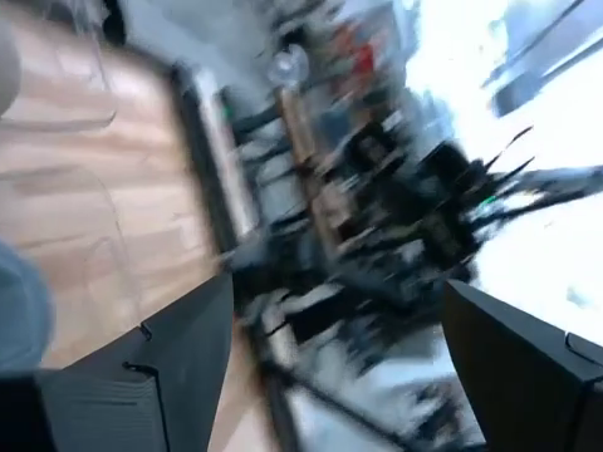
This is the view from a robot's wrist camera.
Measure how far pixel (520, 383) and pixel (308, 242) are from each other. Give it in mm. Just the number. 571
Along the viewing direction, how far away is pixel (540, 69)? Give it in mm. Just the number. 3807
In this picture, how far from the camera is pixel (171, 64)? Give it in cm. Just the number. 64.4
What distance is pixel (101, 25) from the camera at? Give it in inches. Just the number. 19.2
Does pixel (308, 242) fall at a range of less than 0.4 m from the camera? No
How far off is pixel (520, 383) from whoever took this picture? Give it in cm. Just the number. 7.3
